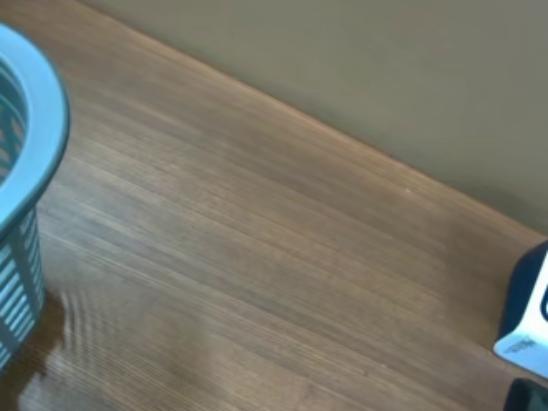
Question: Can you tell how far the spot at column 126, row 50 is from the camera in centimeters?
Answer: About 64.2 centimeters.

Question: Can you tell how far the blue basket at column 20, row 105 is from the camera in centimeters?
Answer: About 26.6 centimeters.

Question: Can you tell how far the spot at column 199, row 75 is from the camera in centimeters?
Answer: About 64.7 centimeters.

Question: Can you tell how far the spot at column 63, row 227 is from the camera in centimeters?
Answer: About 52.0 centimeters.

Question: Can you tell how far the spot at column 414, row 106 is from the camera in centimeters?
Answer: About 59.4 centimeters.

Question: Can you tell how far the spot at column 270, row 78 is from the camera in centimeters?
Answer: About 64.7 centimeters.

